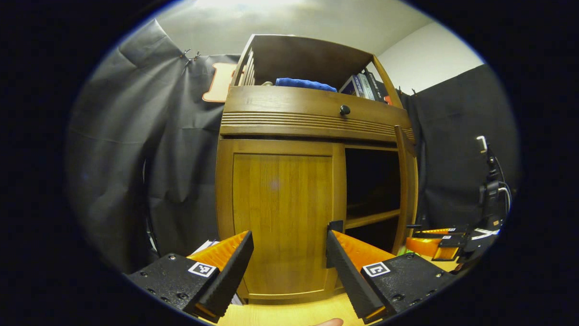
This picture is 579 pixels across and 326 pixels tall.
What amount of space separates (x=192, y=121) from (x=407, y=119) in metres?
0.88

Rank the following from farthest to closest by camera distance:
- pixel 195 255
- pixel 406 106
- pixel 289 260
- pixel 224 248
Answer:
pixel 406 106 → pixel 289 260 → pixel 224 248 → pixel 195 255

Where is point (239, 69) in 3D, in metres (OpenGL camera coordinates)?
(-0.144, 0.301, -0.340)

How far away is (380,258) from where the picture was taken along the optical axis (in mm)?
79

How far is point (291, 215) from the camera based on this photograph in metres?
0.28

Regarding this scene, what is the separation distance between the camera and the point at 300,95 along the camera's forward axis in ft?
1.07

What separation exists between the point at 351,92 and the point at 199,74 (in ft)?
2.66

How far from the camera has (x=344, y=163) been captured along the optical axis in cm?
31.2

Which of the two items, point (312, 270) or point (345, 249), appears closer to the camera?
point (345, 249)

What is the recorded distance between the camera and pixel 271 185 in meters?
0.28

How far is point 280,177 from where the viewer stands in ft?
0.94

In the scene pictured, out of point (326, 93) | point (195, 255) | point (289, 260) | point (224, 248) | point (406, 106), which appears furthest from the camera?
point (406, 106)

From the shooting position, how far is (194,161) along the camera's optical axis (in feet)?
1.93

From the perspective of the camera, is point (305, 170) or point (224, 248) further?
point (305, 170)

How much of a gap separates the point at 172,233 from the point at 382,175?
36.47 inches

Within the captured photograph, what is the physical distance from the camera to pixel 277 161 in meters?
0.29

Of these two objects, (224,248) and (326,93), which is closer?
(224,248)

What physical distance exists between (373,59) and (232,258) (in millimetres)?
847

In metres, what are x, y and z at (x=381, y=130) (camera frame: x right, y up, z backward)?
(0.238, 0.096, -0.337)

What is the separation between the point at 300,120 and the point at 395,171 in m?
0.40

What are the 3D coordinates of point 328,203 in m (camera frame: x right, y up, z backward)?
(0.079, -0.094, -0.295)

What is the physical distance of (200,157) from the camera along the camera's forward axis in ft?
1.99

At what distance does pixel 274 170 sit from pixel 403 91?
160.6 centimetres
